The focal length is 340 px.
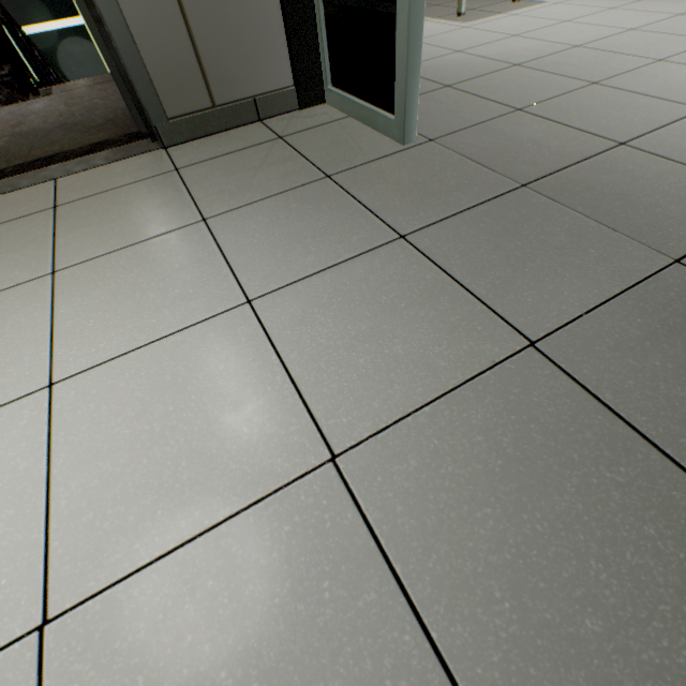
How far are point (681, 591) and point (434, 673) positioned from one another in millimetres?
363

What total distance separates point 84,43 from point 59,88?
14.8 ft

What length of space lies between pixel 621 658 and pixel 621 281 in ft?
2.53

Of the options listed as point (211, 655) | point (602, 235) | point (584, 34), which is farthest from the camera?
point (584, 34)

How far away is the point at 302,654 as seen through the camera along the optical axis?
1.55 ft

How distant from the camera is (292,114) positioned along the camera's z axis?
183 cm

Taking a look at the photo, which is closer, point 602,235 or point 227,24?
point 602,235

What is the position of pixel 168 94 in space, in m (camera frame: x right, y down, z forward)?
(-0.80, -1.14, 1.57)

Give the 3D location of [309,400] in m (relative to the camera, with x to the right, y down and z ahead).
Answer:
(-0.07, 0.12, 0.72)

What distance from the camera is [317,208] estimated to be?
1204 millimetres

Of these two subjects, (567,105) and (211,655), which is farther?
(567,105)

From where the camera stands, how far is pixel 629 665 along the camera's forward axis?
1.44ft

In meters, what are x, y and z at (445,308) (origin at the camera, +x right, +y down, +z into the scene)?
(0.25, -0.09, 0.85)

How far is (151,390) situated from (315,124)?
1.54 metres

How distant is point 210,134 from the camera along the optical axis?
1.73 meters

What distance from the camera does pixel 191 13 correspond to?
4.70ft

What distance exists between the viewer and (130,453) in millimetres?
684

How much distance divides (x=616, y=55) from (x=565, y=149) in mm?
1308

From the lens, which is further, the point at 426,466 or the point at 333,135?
the point at 333,135

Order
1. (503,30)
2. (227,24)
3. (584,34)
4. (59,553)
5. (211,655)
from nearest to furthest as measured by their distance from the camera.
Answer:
1. (211,655)
2. (59,553)
3. (227,24)
4. (584,34)
5. (503,30)

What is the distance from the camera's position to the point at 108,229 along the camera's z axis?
1.24 meters

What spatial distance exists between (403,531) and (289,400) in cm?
33

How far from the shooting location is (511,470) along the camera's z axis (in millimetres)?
599
